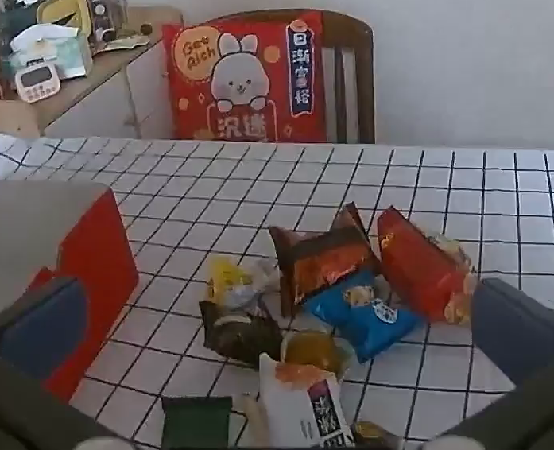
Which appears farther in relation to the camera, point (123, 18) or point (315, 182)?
point (123, 18)

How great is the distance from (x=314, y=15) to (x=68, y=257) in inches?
36.09

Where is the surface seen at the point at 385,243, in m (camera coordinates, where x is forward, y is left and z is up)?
(0.445, -0.082, -0.015)

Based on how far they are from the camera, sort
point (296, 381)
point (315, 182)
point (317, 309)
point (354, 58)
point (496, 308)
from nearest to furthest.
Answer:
point (496, 308) → point (296, 381) → point (317, 309) → point (315, 182) → point (354, 58)

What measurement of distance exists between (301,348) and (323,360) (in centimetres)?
1.7

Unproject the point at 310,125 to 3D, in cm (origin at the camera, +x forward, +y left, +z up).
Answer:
(127.7, -7.3, 21.7)

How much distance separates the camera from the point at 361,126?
1.307 m

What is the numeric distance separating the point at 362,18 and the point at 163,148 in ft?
2.256

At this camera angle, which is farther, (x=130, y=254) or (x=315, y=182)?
(x=315, y=182)

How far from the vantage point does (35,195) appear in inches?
20.73

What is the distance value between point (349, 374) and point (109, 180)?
0.430 meters

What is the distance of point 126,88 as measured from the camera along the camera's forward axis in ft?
3.809

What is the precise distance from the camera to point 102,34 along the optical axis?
116.5 centimetres

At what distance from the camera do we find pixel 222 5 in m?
1.288

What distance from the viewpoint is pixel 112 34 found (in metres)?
1.169

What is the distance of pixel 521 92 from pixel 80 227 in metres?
1.118

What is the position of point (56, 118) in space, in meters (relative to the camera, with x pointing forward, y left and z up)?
(0.939, 0.374, 0.173)

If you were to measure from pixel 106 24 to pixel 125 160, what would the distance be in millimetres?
615

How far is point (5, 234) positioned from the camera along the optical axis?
561 millimetres

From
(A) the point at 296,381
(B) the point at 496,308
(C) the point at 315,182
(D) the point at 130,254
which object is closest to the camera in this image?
(B) the point at 496,308

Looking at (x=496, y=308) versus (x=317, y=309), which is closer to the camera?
(x=496, y=308)

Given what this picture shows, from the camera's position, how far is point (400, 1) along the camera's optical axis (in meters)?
1.195

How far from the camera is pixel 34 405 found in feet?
0.221
